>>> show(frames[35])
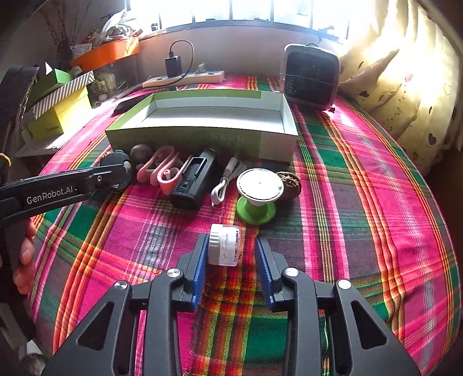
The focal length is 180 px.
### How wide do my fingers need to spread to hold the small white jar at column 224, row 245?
Maybe 20 millimeters.

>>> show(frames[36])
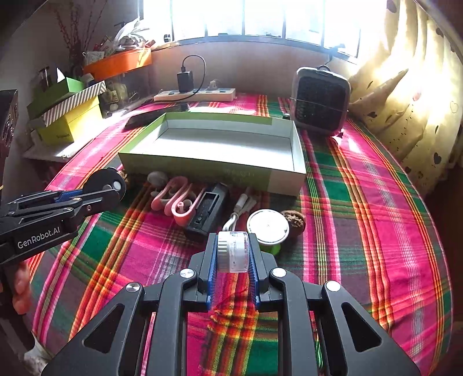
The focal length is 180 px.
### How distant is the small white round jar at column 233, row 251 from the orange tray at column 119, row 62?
Best guess: 663 millimeters.

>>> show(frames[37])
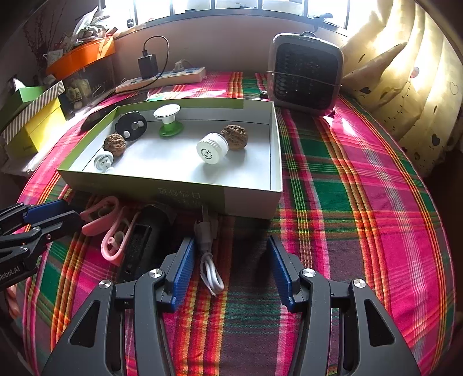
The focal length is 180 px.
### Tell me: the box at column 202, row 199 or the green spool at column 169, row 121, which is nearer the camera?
The box, it seems.

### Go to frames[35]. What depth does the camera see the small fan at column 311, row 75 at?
The camera is 254 millimeters from the small fan at column 311, row 75.

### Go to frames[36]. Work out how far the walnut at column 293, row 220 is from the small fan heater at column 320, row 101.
Estimated: 261 millimeters.

